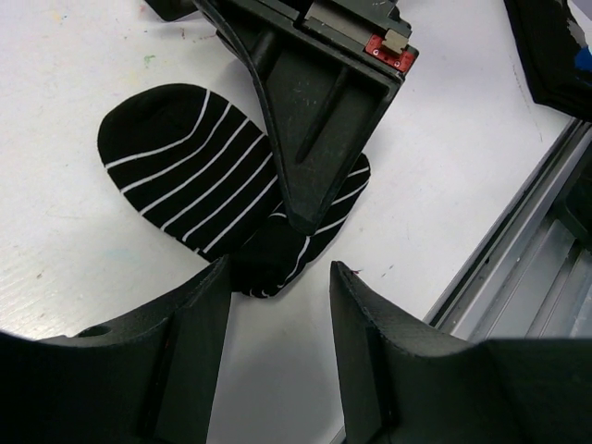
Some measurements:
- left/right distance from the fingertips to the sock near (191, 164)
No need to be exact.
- Left by 5cm.
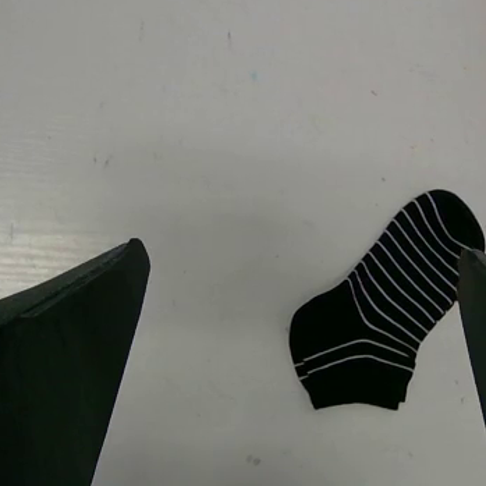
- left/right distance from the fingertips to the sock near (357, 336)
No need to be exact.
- Right by 3cm.
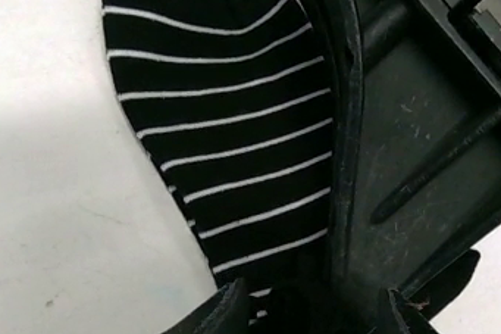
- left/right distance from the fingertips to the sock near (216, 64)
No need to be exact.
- Left by 3cm.
